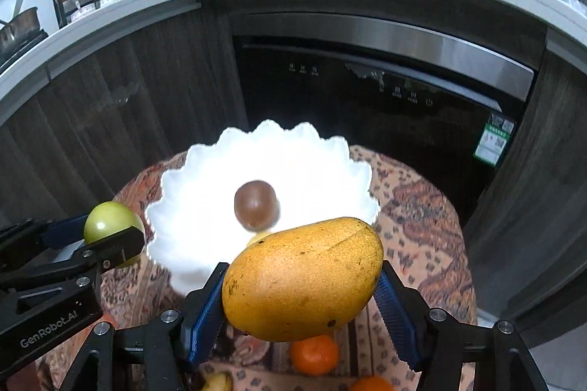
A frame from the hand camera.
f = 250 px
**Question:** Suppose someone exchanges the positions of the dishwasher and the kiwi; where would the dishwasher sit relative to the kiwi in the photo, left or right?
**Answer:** Left.

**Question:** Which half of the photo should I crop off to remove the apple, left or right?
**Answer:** Left.

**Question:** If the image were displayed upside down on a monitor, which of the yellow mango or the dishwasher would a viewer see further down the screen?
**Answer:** The dishwasher.

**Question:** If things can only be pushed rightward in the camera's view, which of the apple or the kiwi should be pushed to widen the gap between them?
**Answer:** The kiwi.

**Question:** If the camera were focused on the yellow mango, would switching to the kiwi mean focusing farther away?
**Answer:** Yes.

